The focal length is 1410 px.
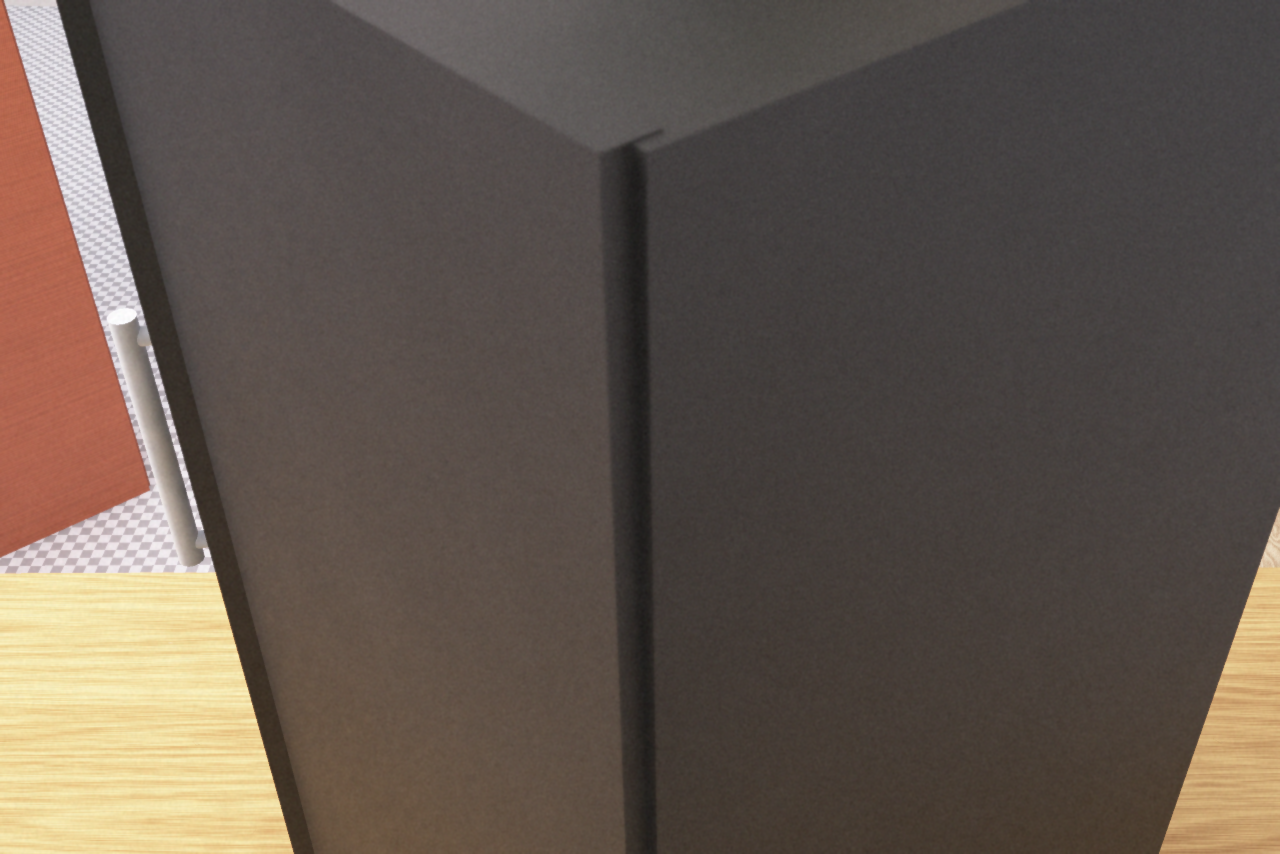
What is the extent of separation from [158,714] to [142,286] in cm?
46.1

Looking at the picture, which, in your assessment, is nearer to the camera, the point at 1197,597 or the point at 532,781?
the point at 532,781

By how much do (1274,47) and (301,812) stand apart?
44.9 centimetres

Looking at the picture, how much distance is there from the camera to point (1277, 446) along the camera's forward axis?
17.61 inches

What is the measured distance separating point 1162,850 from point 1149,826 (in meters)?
0.179

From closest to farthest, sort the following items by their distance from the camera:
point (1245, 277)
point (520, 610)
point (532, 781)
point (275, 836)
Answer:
1. point (520, 610)
2. point (532, 781)
3. point (1245, 277)
4. point (275, 836)

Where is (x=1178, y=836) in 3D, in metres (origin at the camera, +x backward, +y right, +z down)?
(-0.732, 0.279, 0.212)

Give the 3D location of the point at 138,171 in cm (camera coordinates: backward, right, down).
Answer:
(-38.7, -13.7, -7.0)

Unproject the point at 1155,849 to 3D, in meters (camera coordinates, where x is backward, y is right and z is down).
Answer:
(-0.592, 0.216, 0.177)

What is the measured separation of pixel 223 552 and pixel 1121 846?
360 millimetres

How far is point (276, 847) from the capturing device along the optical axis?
0.736 m

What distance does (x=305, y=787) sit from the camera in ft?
1.784

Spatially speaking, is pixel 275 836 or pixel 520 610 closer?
pixel 520 610

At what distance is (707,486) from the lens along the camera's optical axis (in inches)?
10.07

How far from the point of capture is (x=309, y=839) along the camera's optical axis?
1.914 ft

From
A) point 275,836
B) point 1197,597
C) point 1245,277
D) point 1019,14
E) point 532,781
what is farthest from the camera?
point 275,836

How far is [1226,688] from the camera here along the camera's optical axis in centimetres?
81.0

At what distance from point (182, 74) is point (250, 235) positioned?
0.130 feet

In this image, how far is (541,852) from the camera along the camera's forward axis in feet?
1.159

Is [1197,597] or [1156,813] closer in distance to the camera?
[1197,597]

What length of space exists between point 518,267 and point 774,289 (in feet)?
0.143

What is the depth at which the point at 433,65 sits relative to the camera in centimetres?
23.2

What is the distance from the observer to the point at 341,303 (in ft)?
1.011
